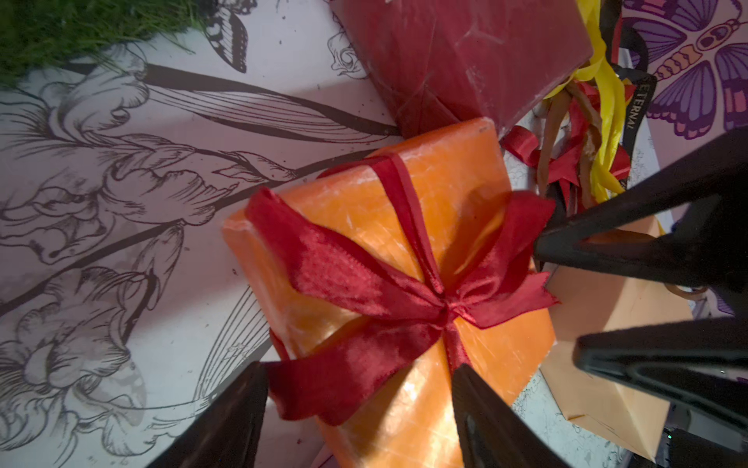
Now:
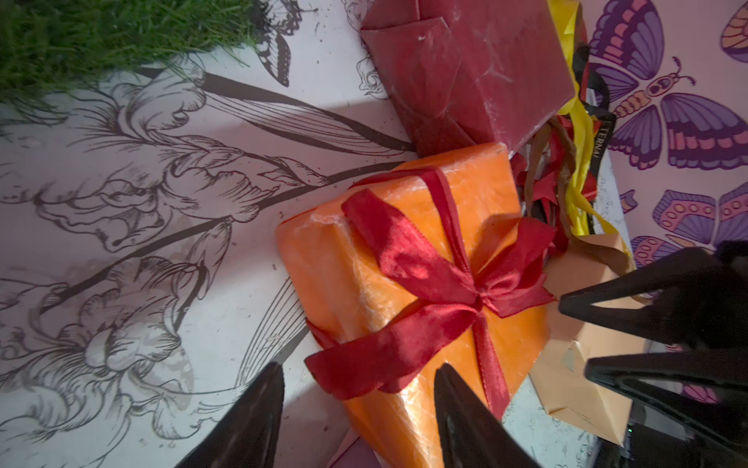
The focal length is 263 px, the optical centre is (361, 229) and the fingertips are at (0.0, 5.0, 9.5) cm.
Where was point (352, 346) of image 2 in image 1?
[292, 367]
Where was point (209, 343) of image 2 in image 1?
[163, 355]
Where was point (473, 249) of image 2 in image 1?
[446, 249]
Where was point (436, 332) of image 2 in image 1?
[388, 353]
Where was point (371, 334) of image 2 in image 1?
[303, 357]
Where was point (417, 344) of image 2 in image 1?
[362, 369]
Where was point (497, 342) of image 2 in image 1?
[480, 357]
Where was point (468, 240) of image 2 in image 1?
[439, 238]
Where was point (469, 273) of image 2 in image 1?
[436, 279]
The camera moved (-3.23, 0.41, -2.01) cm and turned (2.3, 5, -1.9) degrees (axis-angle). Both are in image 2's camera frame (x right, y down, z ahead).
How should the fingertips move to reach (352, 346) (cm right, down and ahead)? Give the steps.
Same point in image 1: (292, 367)
Lens distortion: small
Without the rotation = (292, 367) rotated by (-2.3, -5, 1.9) degrees = (260, 382)
Parallax in x = 260 - 352 = -92 px
Pixels from centre = 260 - 361 = -101 px
Depth = (focal length * move right - pixels from centre * move ahead) / parallax = (263 * (-3.23) - (-101) * (-2.01)) / (-92) = (-849.49 - 203.01) / (-92) = -1052.5 / (-92) = 11.4 cm
Right of the camera ≈ -0.4 cm
Down from the camera ≈ 4.8 cm
Offset = (right, down, depth) - fingertips = (-0.4, 4.8, 11.4) - (0.0, 5.0, 9.5) = (-0.4, -0.2, 1.9) cm
Would the fingertips close on that exact spot? no
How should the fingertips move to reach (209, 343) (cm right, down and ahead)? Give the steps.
Same point in image 1: (163, 355)
Lens distortion: small
Without the rotation = (163, 355) rotated by (-2.3, -5, 1.9) degrees = (115, 371)
Parallax in x = 115 - 209 = -94 px
Pixels from centre = 115 - 361 = -246 px
Depth = (focal length * move right - pixels from centre * move ahead) / parallax = (263 * (-3.23) - (-246) * (-2.01)) / (-94) = (-849.49 - 494.46) / (-94) = -1343.95 / (-94) = 14.3 cm
Right of the camera ≈ -8.3 cm
Down from the camera ≈ 5.8 cm
Offset = (right, down, depth) - fingertips = (-8.3, 5.8, 14.3) - (0.0, 5.0, 9.5) = (-8.3, 0.8, 4.8) cm
Would the fingertips close on that exact spot? no
